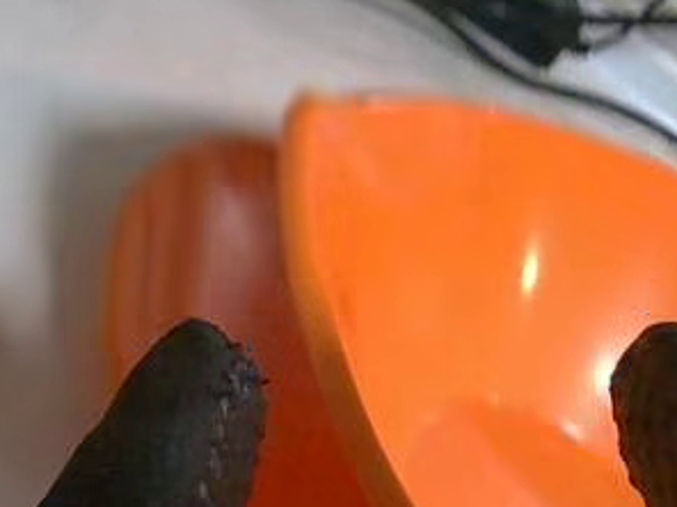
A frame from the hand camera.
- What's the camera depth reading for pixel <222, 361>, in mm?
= 88
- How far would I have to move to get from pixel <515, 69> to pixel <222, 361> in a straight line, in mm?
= 395
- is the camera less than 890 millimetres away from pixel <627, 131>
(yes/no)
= yes
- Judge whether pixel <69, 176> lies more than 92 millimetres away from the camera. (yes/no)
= yes
